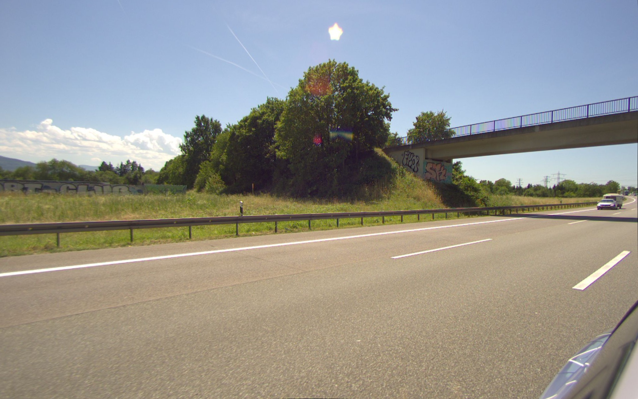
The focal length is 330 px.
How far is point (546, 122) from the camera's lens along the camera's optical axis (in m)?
27.4

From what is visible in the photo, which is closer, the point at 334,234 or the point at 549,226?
the point at 334,234

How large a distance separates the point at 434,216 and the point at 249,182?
39002 millimetres

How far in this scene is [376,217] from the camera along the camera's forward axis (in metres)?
22.5

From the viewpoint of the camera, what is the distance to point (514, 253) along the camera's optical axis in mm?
8811

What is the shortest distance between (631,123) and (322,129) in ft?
85.2

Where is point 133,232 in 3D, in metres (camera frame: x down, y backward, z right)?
(1.42, -13.34, -7.31)

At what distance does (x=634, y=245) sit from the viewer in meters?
10.0

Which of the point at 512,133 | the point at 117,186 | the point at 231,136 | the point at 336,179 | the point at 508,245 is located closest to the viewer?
the point at 508,245

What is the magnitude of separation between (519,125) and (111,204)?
32.9m

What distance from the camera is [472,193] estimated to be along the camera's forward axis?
126 ft

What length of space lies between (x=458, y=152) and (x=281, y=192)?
22.8 meters

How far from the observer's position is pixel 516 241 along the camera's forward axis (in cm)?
1093

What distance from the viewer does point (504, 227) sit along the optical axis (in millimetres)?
16022

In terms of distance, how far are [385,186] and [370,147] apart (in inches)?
404

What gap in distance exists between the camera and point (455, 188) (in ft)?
127

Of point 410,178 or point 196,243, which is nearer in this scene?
point 196,243

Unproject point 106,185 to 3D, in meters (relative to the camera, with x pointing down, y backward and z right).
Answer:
(-1.38, -48.16, -30.46)

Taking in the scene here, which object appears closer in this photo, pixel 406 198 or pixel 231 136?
pixel 406 198

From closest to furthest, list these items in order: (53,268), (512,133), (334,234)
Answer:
1. (53,268)
2. (334,234)
3. (512,133)

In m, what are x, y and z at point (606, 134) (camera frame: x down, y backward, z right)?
(-4.59, -25.85, 22.87)

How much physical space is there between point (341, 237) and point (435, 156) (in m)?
31.4

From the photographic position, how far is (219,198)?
28910 mm
